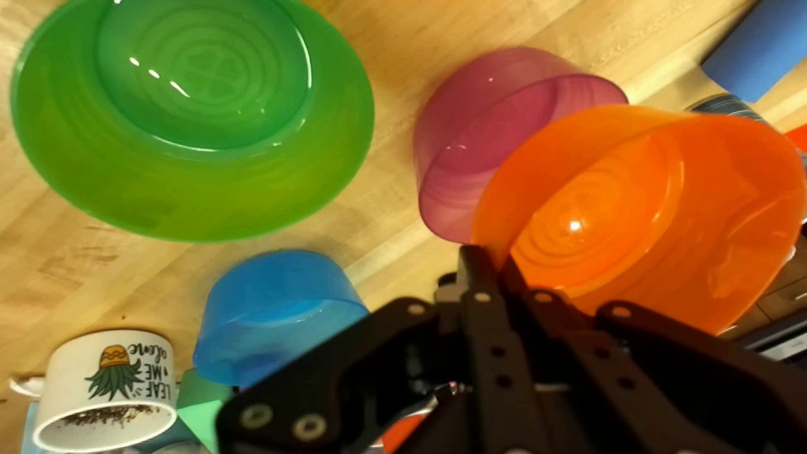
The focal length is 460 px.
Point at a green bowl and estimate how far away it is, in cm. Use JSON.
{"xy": [202, 183], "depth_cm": 22.0}
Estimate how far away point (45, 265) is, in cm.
25.4
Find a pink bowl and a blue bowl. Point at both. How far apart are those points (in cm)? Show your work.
Pink bowl: at (485, 135), depth ≈ 27.4 cm
Blue bowl: at (284, 297), depth ≈ 27.5 cm
Gap in the image plane ≈ 15.3 cm
Depth gap = 27.5 − 27.4 = 0.1 cm
Straight-line distance = √(gap in the image plane² + depth gap²) = √(15.3² + 0.1²) = 15.3 cm
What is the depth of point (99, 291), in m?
0.28
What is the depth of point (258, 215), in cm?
22.2
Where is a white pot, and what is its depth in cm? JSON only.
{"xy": [104, 388], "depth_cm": 29.1}
